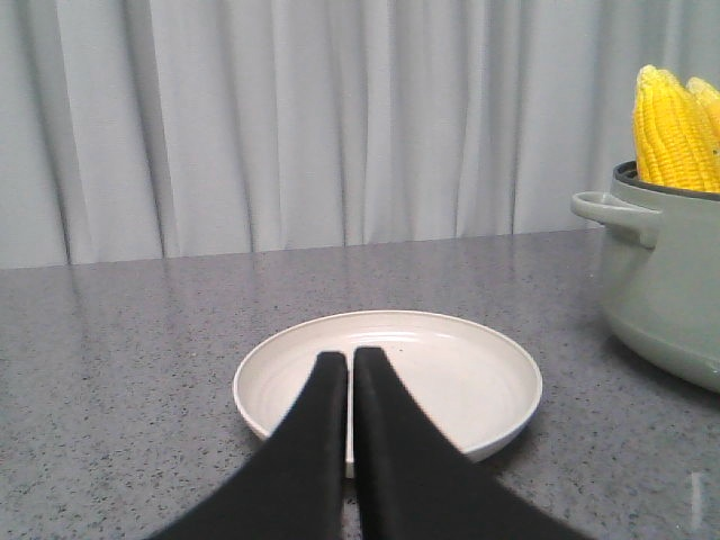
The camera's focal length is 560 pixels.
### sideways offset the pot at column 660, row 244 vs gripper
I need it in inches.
7.9 in to the right

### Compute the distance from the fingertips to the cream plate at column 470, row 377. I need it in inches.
11.3 in

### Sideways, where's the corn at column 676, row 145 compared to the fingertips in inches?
9.3 in to the right

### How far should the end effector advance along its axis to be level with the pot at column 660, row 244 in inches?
8.9 in

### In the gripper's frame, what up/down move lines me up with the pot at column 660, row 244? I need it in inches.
2.3 in down

